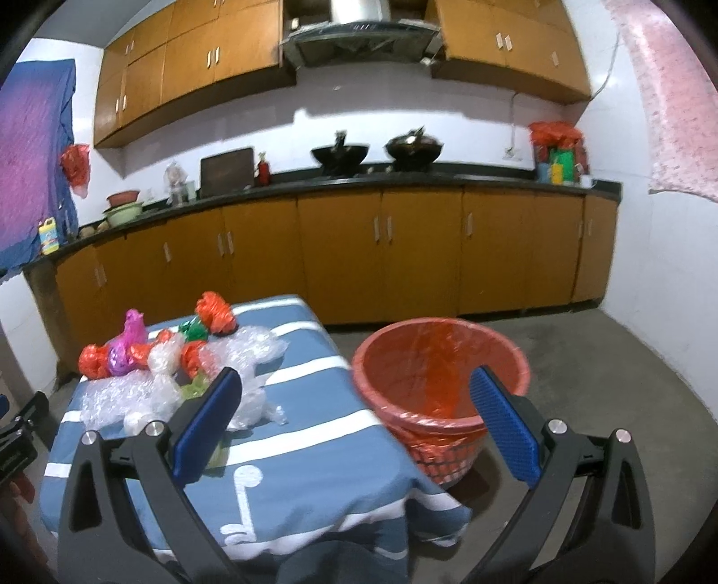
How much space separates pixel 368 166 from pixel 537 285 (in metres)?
1.190

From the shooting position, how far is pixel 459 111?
141.9 cm

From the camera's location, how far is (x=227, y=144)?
5.018ft

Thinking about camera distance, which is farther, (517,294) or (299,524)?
(517,294)

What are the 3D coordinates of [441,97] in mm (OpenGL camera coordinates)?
(545, 1260, -1392)

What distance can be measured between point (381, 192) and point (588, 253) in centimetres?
126.0

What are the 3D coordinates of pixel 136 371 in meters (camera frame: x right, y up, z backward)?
(-0.356, -0.126, -0.325)

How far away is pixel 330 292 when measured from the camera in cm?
132.5

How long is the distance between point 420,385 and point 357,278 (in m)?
0.796

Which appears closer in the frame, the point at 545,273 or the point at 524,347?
the point at 524,347

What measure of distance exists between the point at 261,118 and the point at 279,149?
10.63 inches

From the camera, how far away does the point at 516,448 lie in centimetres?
7.0

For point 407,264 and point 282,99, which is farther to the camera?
point 282,99

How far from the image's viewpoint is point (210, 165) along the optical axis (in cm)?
153.4

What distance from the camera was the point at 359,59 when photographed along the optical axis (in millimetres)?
1260

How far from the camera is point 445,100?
1.397 meters

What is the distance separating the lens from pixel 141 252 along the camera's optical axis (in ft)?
4.085

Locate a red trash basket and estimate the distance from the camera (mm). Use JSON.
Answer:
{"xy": [440, 381], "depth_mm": 542}
